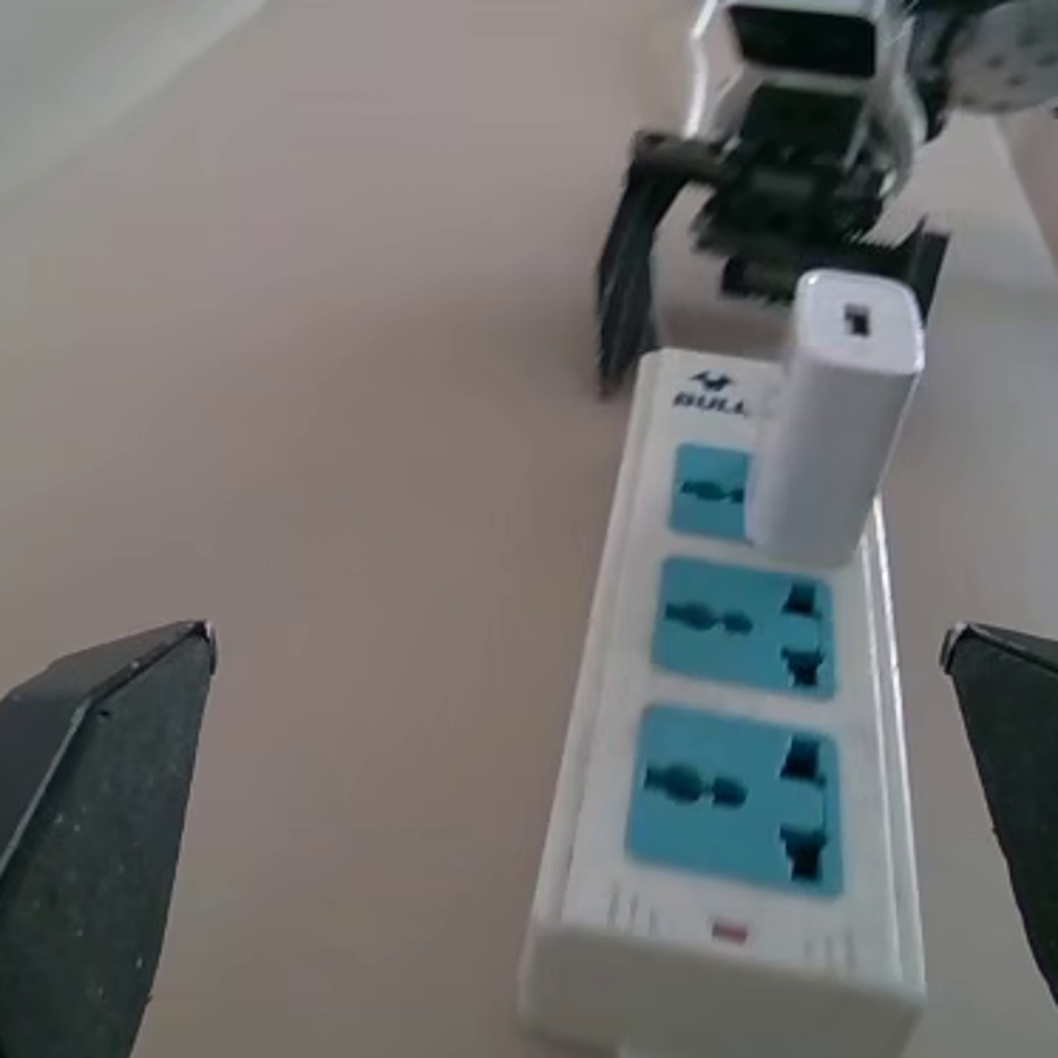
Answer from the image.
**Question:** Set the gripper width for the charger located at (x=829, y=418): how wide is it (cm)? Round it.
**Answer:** 2

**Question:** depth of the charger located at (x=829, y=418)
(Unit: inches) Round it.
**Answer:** 8

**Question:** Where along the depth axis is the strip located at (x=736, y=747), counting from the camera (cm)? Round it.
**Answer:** 18

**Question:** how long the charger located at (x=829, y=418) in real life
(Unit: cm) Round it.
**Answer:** 5

